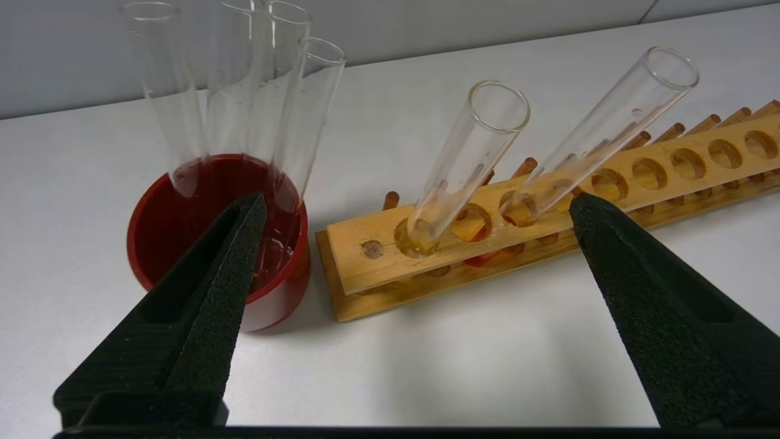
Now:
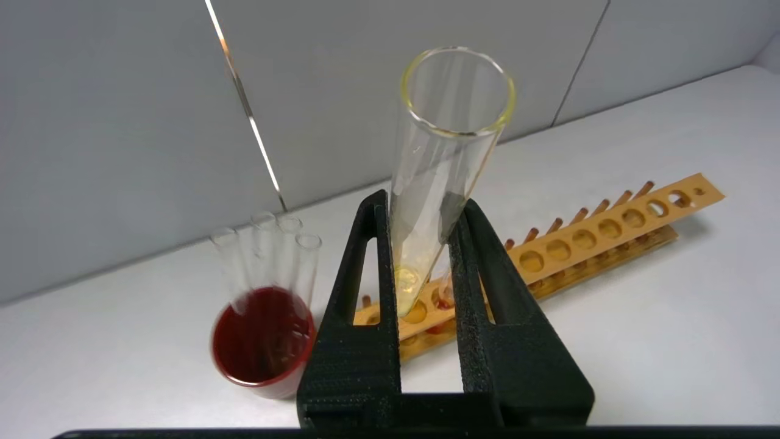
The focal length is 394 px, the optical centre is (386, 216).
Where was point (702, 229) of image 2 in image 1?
out of view
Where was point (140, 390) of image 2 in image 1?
[29, 295]
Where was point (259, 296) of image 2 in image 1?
[219, 167]
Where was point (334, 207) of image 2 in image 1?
[343, 79]
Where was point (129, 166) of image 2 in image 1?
out of view
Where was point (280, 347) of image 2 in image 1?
[248, 257]
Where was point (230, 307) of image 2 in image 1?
[168, 182]
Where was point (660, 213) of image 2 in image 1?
out of view
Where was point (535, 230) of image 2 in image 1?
[647, 134]
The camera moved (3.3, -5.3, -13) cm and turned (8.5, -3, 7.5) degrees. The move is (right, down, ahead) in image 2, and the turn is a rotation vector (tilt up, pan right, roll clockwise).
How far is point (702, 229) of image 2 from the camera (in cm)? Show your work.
Match in image 1: out of view, so can't triangulate
Estimated depth: about 47.2 cm
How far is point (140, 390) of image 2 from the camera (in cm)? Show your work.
Match in image 1: (29, 295)
Lens distortion: small
Corrected for the turn = (29, 295) rotated by (-8.5, 3, -7.5) degrees = (65, 399)
Shift in x = 65 - 140 = -75 px
Pixels from centre = 65 - 386 = -321 px
Depth = (focal length * move right - pixels from centre * move ahead) / shift = (394 * 3.3 - (-321) * (-13)) / (-75) = (1300.2 - 4173) / (-75) = -2872.8 / (-75) = 38.3 cm
